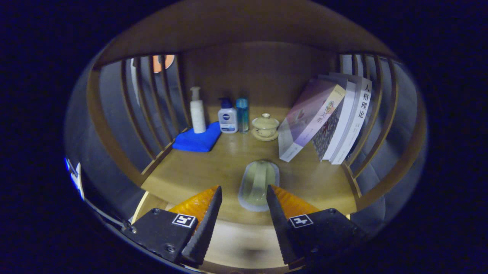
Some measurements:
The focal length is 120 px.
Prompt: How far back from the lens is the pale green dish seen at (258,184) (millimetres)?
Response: Estimated at 190 mm.

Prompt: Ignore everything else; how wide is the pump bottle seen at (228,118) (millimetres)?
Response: It's about 62 mm across.

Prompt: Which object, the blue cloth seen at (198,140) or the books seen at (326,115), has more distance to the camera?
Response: The blue cloth.

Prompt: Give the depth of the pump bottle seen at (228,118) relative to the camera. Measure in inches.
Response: Depth: 15.3 in.

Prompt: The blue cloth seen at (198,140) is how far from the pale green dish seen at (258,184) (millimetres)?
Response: ~250 mm

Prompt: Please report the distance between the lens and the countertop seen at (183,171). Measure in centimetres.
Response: It's about 27.2 cm away.

